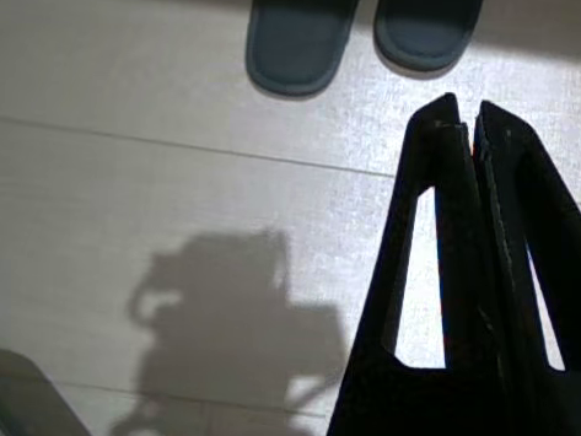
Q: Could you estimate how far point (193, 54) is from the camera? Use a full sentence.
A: The distance from the camera to point (193, 54) is 66.5 centimeters.
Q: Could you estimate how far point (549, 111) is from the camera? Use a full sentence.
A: The distance from the camera to point (549, 111) is 63.7 centimeters.
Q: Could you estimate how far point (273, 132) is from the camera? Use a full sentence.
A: The distance from the camera to point (273, 132) is 65.6 centimeters.
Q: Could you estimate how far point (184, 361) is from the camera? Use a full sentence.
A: The distance from the camera to point (184, 361) is 64.6 centimeters.
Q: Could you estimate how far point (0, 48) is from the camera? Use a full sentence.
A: The distance from the camera to point (0, 48) is 67.6 centimeters.
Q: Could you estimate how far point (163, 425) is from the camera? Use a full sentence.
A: The distance from the camera to point (163, 425) is 64.3 centimeters.
